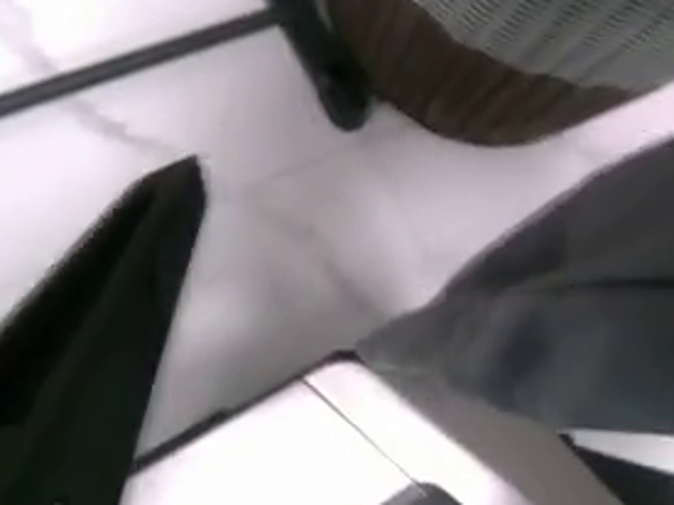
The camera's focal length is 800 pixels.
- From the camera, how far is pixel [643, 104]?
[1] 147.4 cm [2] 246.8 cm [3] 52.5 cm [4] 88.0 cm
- 4
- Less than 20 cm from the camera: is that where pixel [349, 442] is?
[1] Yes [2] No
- 2
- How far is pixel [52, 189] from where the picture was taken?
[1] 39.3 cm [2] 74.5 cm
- 2
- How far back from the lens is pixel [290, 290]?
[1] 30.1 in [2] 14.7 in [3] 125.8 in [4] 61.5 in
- 1
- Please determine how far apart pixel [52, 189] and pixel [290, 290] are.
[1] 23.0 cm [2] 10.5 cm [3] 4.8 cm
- 1
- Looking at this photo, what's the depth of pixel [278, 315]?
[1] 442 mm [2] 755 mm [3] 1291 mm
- 2
